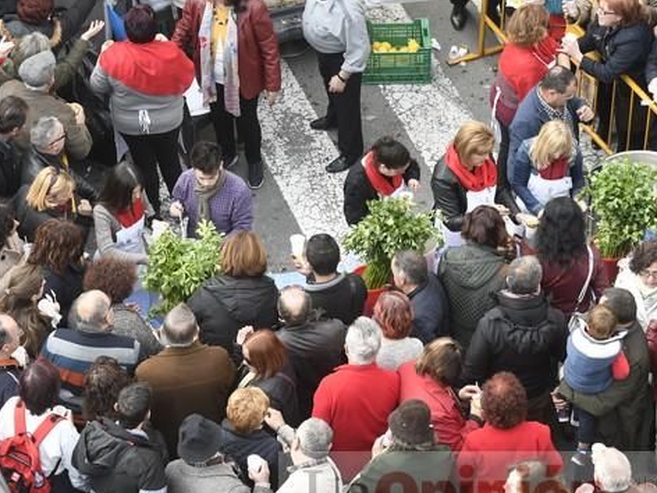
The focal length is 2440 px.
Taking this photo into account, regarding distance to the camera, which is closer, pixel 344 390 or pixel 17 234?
pixel 344 390

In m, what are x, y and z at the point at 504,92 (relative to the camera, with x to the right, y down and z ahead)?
(1.24, -1.08, 17.14)

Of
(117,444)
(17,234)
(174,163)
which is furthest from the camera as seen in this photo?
(174,163)

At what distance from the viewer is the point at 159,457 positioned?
11672 mm

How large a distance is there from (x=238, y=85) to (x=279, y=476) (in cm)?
645

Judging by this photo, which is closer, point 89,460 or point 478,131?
point 89,460

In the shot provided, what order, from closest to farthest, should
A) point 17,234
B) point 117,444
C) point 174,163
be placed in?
point 117,444
point 17,234
point 174,163

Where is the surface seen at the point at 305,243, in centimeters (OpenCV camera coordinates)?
(-13, -2, 1381)

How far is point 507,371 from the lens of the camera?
13.5 m

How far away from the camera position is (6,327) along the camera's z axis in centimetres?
1252

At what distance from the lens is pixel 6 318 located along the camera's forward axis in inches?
497

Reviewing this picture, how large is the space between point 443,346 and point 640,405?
59.5 inches

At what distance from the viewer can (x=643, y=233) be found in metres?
14.9

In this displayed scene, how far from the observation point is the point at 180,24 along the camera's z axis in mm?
18027

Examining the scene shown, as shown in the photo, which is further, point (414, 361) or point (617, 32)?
point (617, 32)

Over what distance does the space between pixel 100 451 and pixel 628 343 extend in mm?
3023

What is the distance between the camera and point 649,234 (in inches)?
589

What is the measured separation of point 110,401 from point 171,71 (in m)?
5.20

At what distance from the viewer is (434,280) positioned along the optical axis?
1397 cm

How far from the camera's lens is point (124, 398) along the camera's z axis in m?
11.8

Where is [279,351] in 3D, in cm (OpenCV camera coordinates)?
(-25, 54, 1257)

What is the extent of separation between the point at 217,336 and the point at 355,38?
503cm

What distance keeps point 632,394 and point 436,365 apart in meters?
1.35
